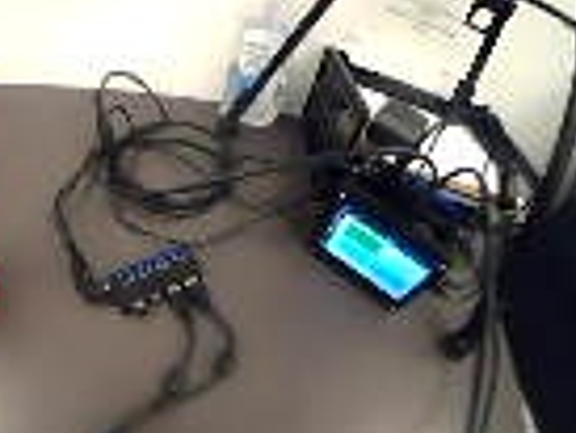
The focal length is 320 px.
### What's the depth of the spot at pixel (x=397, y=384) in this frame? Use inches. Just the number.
11.6

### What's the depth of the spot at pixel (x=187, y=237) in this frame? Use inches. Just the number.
13.7

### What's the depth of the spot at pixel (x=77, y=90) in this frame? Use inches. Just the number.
19.3

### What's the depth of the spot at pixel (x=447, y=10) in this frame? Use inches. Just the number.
17.2

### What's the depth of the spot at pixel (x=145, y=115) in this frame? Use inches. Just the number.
18.8

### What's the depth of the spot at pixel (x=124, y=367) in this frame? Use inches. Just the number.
9.2

